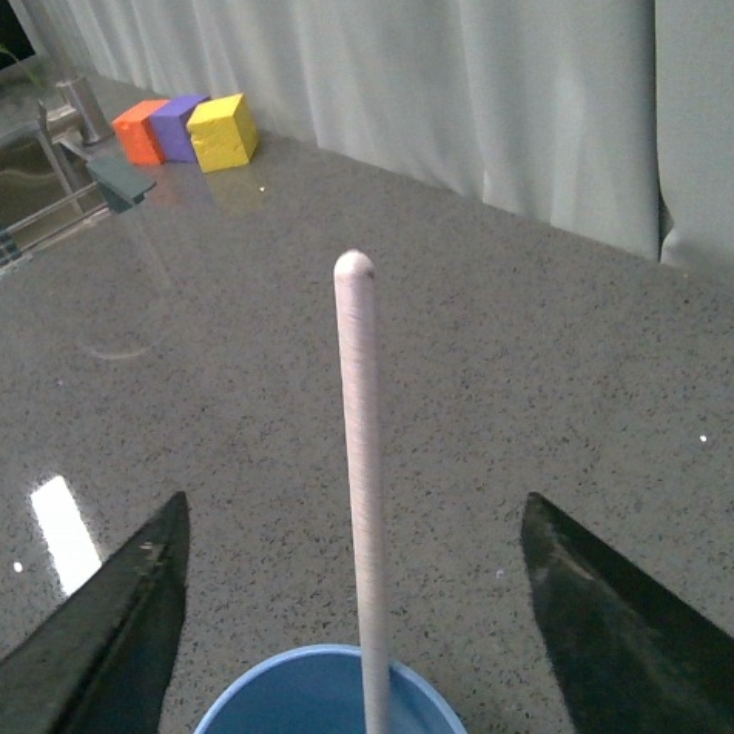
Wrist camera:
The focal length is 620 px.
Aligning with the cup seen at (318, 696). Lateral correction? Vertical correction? Left 0 mm, down 133 mm
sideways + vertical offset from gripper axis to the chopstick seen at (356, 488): Right 6 mm, down 21 mm
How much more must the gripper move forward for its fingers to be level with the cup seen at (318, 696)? Approximately 50 mm
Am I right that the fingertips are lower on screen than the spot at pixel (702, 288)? Yes
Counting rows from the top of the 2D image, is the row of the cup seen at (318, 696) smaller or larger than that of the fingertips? Larger
